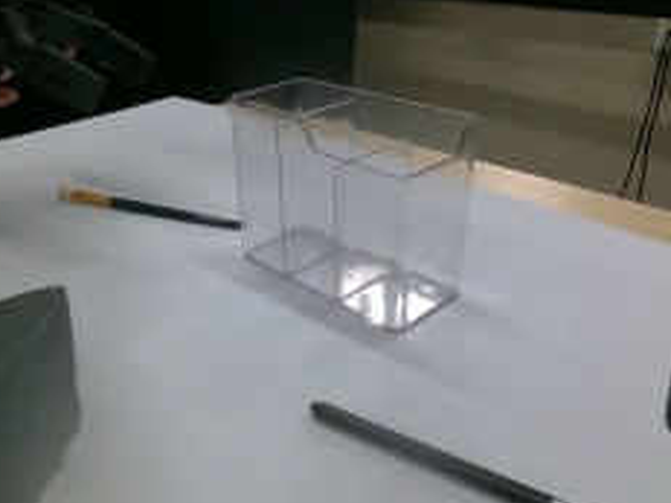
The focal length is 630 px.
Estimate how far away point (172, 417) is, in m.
0.272
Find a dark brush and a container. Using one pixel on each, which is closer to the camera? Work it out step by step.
Dark brush: pixel (512, 492), depth ≈ 22.7 cm
Container: pixel (352, 196), depth ≈ 30.4 cm
Comparison: 22.7 < 30.4
Closer to the camera: dark brush
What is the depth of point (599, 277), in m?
0.363
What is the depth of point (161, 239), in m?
0.423
